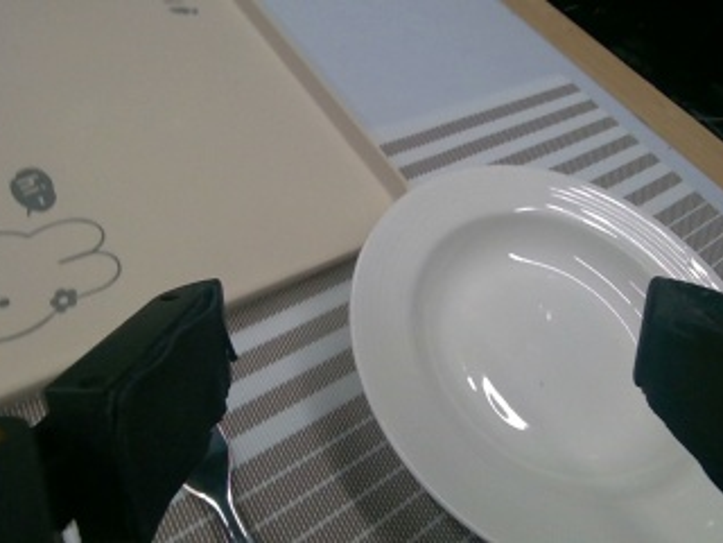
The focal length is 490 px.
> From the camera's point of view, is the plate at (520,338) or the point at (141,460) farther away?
the plate at (520,338)
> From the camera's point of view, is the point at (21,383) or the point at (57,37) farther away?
the point at (57,37)
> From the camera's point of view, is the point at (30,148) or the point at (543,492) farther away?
the point at (30,148)
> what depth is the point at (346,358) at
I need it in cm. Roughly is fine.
approx. 24 centimeters
